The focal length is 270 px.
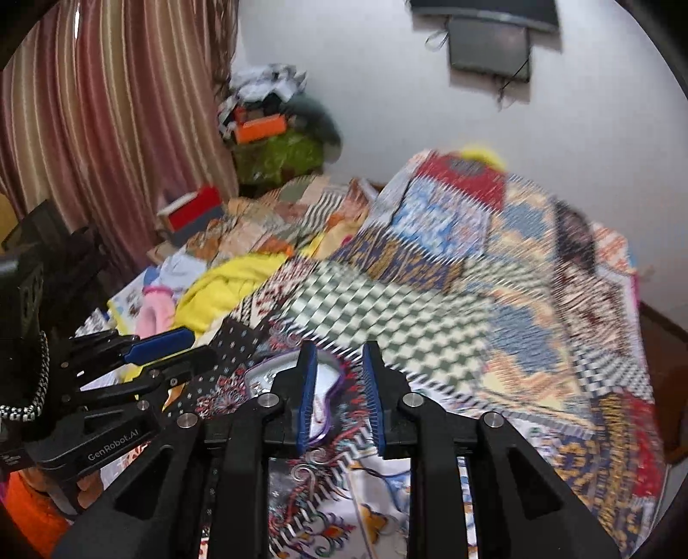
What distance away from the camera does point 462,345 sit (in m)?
0.262

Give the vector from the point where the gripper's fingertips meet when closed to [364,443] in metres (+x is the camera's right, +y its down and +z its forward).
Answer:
(0.026, 0.114, 0.090)

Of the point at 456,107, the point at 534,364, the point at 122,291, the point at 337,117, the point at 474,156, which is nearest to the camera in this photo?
the point at 534,364

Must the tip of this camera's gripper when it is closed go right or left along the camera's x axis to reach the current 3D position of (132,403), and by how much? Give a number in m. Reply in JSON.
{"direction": "left", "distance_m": 0.104}

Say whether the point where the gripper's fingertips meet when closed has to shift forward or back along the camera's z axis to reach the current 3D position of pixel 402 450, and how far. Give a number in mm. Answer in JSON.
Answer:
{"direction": "back", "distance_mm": 65}

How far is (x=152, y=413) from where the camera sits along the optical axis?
0.096m

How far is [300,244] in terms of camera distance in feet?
2.705

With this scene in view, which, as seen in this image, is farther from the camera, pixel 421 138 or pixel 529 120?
pixel 421 138

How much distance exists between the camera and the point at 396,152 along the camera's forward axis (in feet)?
4.596

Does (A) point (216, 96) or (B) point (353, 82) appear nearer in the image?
(B) point (353, 82)

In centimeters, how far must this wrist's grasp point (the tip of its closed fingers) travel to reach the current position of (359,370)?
16.0

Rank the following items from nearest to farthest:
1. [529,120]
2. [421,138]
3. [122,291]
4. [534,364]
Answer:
1. [534,364]
2. [122,291]
3. [529,120]
4. [421,138]

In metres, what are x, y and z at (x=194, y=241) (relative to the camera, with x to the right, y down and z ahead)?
(-0.477, -0.147, 0.802)

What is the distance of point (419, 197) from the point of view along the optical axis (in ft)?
1.796

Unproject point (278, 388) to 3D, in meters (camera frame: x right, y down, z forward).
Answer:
(-0.020, 0.036, 0.085)

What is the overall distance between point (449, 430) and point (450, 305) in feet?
1.024

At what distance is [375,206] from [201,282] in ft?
1.403

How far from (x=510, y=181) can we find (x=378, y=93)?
102.6 centimetres

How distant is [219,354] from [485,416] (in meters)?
0.329

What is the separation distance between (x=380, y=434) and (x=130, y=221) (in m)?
1.742

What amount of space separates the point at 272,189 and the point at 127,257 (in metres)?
1.026

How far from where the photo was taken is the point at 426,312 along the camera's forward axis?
30.9 centimetres

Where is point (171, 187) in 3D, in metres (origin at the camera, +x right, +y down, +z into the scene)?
(-1.060, -0.627, 1.397)

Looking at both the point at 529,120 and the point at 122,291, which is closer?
the point at 122,291

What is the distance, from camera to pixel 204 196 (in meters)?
1.027

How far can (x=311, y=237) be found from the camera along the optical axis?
871 millimetres

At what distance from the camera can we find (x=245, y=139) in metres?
1.255
